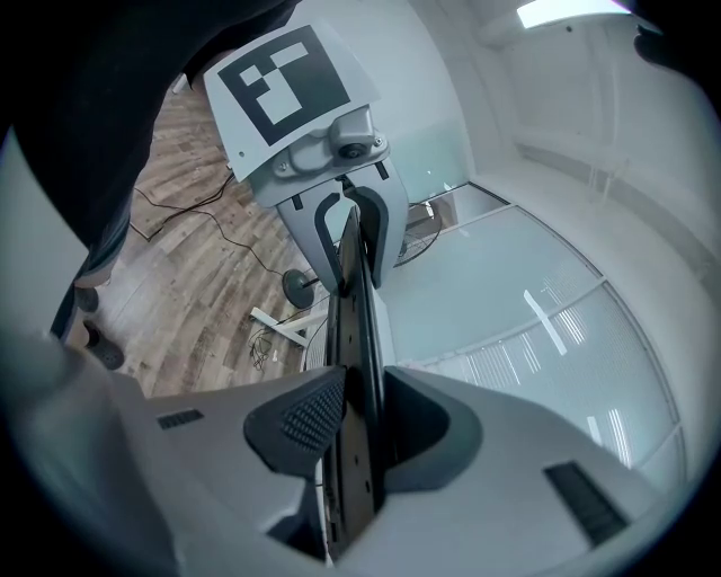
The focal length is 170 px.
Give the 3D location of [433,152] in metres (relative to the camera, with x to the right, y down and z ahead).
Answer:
(0.843, -1.547, 1.605)

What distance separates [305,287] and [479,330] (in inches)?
58.35

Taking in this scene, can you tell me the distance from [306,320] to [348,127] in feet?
3.672

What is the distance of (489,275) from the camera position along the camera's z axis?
1.009 m

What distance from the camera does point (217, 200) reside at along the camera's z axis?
1.011m

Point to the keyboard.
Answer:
[358, 339]

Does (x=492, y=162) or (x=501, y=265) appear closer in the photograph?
(x=501, y=265)

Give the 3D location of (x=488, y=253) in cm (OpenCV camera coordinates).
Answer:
(96.8, -24.3, 110.7)

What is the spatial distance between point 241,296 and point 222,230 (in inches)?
20.45

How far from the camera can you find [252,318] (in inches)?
40.97

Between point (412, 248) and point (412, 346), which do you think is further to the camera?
point (412, 248)

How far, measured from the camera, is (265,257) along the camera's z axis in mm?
1337

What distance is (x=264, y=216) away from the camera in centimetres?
147.1

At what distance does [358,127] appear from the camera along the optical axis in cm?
8.5

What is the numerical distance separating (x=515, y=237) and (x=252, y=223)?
219.3 cm

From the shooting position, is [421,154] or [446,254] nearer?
[446,254]

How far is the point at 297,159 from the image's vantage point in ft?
0.327

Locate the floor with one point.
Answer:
[193,260]

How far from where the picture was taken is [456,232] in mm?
1388
